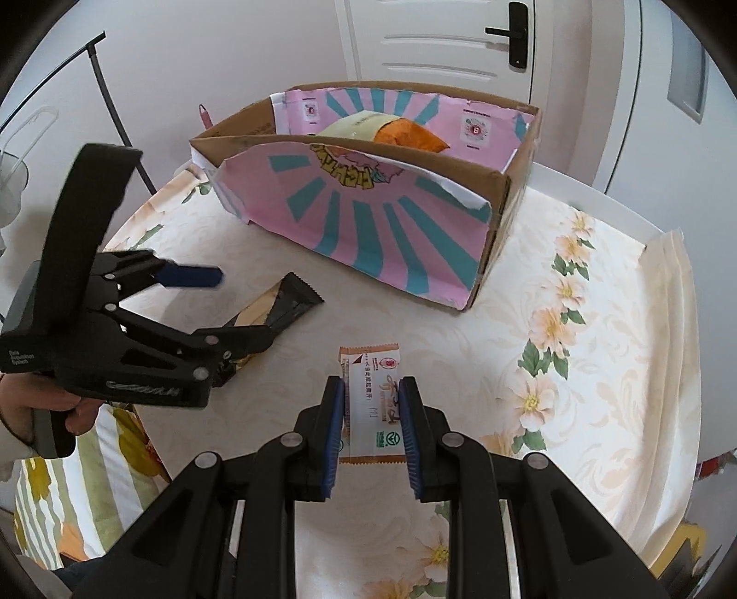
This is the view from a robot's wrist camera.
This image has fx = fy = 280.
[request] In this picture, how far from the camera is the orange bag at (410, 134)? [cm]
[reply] Approximately 19.3 centimetres.
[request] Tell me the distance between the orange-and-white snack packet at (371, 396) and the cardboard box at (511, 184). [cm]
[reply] Approximately 11.2 centimetres.
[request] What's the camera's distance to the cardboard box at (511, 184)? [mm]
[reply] Approximately 101 millimetres.
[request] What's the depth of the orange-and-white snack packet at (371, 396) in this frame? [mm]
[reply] Approximately 121 millimetres.
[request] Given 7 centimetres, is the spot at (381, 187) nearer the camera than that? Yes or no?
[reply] No.
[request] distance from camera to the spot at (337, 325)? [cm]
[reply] Approximately 18.9 centimetres.
